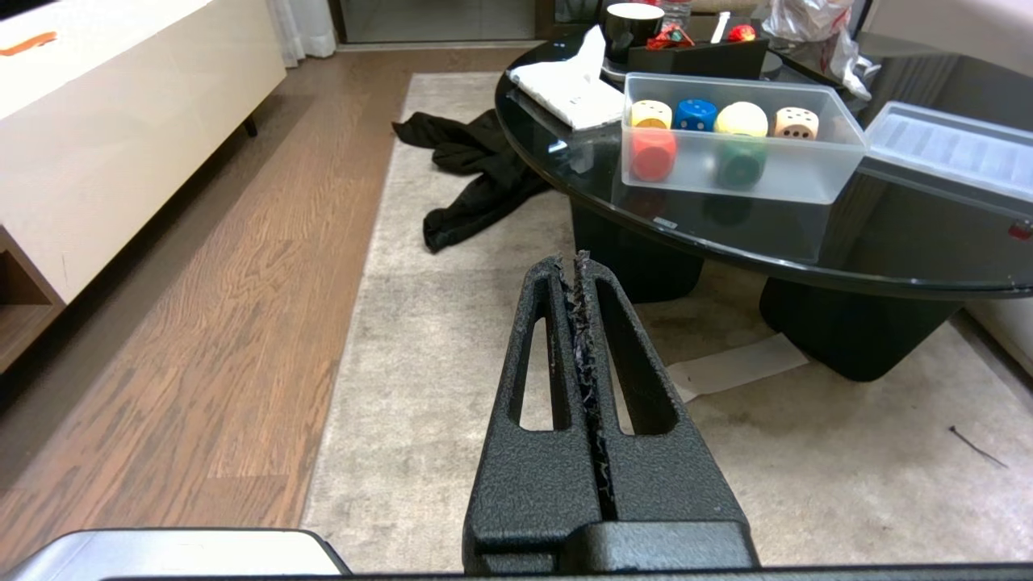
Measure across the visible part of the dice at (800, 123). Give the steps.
Real size ≈ 4.8 cm
Opposite edges: (776, 121), (818, 125)
Size in pixels = √((818 − 776)² + (125 − 121)²) = 42 px
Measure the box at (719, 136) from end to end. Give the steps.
Real size ≈ 24.7 cm
Opposite edges: (622, 129), (867, 148)
Size in pixels = √((867 − 622)² + (148 − 129)²) = 246 px
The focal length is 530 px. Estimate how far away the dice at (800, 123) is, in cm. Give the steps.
Distance = focal length × real size / size in pixels = 530 × 4.8 / 42 = 60.6 cm
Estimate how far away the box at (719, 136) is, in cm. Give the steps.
Distance = focal length × real size / size in pixels = 530 × 24.7 / 246 = 53.2 cm
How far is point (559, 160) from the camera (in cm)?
66.6
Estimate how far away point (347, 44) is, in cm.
228.5
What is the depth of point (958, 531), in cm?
73.1
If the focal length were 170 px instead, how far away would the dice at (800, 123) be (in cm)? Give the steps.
Distance = focal length × real size / size in pixels = 170 × 4.8 / 42 = 19.4 cm
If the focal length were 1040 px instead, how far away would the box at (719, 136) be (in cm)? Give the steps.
Distance = focal length × real size / size in pixels = 1040 × 24.7 / 246 = 104.4 cm
